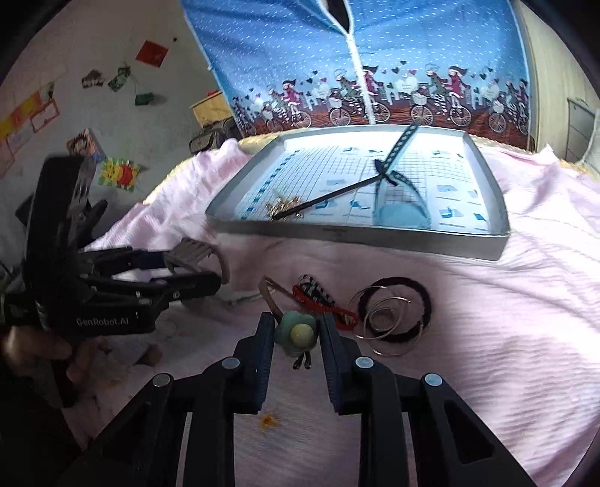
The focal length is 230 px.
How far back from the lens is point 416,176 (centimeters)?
25.3 centimeters.
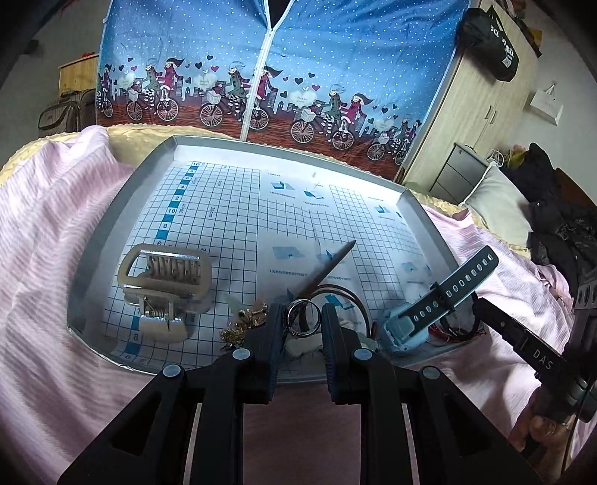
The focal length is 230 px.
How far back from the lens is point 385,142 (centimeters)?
89.3 centimeters.
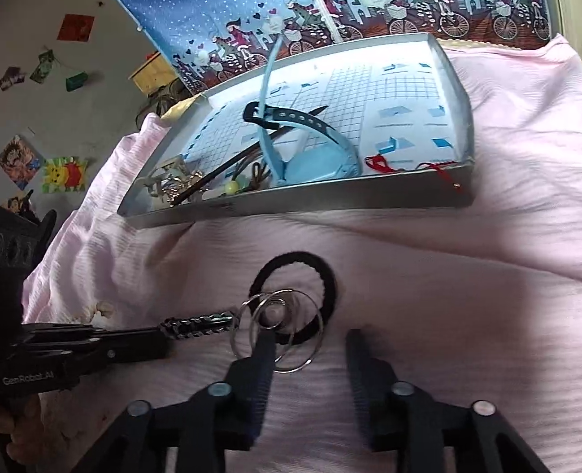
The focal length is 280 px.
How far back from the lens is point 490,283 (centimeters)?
9.6 centimeters.
